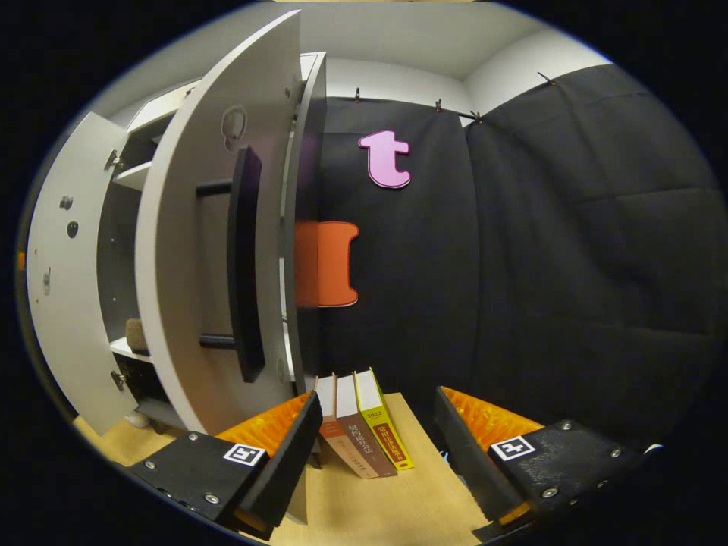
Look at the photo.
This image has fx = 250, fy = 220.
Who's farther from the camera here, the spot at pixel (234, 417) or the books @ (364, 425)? The books @ (364, 425)
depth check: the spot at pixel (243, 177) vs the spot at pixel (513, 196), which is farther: The spot at pixel (513, 196)
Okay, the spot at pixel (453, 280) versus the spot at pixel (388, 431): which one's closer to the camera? The spot at pixel (388, 431)
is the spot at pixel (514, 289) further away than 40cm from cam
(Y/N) Y
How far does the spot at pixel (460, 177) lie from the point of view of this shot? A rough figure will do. 93cm
